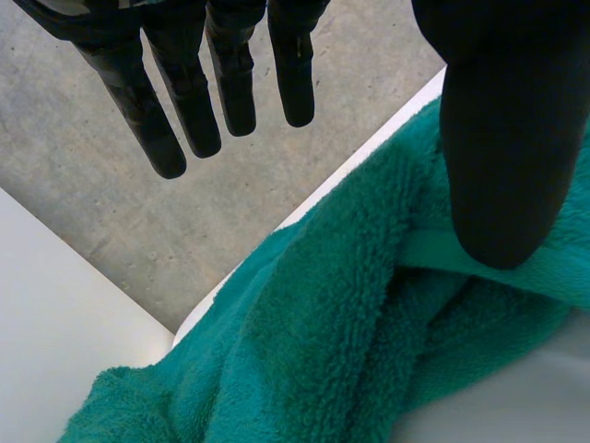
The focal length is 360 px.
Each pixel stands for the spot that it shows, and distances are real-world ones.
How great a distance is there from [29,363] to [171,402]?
0.392 feet

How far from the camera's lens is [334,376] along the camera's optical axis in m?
0.106

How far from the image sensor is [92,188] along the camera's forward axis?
0.427 m

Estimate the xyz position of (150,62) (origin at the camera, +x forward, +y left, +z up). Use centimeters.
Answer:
(42.0, 17.0, 19.0)

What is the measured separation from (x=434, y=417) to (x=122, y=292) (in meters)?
0.414

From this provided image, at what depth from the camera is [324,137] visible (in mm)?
477

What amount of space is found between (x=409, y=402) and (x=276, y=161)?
386 millimetres

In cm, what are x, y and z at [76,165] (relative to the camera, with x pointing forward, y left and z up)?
(42.0, 25.6, 6.9)

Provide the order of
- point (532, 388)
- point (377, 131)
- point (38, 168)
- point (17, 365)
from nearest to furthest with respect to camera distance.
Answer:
point (532, 388)
point (17, 365)
point (38, 168)
point (377, 131)

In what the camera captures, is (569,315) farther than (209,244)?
No

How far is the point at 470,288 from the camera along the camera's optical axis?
11.7 centimetres

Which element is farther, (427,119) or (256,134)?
(256,134)

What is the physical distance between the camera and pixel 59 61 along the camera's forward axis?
1.312 ft

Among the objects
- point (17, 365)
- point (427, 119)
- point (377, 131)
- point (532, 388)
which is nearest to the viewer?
point (532, 388)

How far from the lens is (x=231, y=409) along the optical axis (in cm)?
12.0

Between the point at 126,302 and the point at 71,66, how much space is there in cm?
27.5

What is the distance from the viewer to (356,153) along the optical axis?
0.476 meters

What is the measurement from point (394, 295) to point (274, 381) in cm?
4.7

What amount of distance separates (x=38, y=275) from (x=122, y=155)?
0.166 metres

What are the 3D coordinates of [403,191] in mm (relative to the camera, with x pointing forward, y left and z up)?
(129, -38, 12)

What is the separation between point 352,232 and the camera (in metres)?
0.128

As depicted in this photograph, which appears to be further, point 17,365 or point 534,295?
point 17,365

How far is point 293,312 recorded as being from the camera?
0.124m
